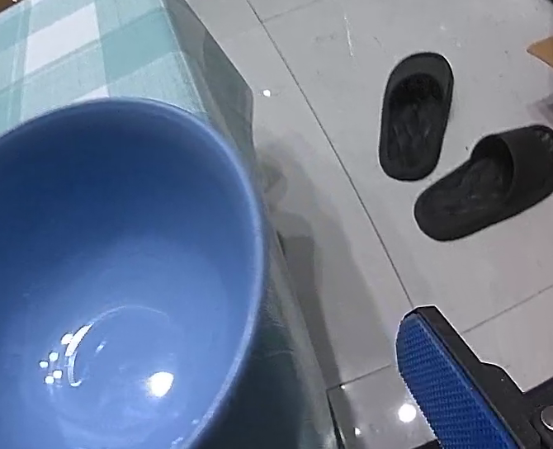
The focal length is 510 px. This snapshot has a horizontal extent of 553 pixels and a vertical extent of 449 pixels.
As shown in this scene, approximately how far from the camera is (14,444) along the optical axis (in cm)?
17.2

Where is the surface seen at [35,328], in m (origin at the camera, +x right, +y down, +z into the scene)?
(-0.110, 0.051, 0.214)

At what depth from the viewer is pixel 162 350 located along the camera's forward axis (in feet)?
0.674

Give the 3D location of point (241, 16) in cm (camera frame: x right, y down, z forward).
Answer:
(-7.4, -49.3, 113.5)

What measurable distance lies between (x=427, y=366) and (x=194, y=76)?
282 millimetres

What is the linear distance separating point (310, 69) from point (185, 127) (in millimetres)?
848

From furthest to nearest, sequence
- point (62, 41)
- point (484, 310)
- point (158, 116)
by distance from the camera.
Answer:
point (484, 310) → point (62, 41) → point (158, 116)

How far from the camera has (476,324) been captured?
0.634m

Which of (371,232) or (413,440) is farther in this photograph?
(371,232)

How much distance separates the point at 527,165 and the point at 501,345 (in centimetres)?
26.1

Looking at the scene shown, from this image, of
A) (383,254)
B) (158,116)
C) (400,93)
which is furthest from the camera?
(400,93)

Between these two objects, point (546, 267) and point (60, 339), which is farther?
point (546, 267)

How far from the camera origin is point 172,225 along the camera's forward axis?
0.213 metres

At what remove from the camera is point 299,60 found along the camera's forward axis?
99.6 cm

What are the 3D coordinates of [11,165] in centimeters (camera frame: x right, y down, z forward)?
(-11.9, -2.5, 20.5)

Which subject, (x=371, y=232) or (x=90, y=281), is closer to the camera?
(x=90, y=281)

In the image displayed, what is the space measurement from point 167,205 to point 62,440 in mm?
110

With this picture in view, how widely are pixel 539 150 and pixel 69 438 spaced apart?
732mm

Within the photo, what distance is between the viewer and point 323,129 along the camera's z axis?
0.882 m

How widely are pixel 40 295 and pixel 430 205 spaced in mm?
615

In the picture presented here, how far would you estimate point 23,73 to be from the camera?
396mm

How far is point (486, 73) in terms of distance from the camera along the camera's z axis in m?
0.859

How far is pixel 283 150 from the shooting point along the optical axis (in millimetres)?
877
